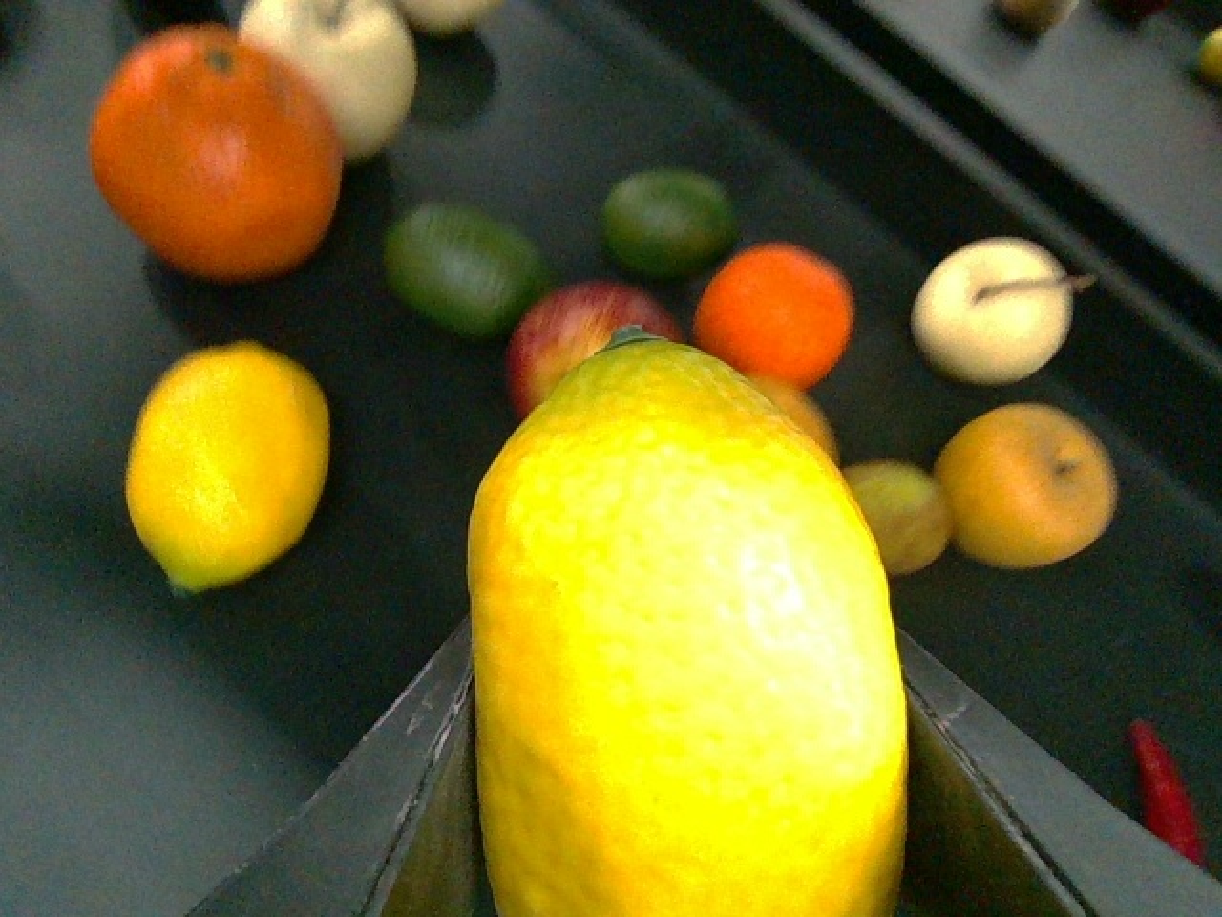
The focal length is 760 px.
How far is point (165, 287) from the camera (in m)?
0.336
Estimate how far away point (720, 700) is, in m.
0.068
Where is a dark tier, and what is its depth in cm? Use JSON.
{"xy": [115, 767], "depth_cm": 24.9}
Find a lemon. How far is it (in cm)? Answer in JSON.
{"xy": [690, 648], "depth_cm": 6.8}
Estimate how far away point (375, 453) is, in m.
0.330
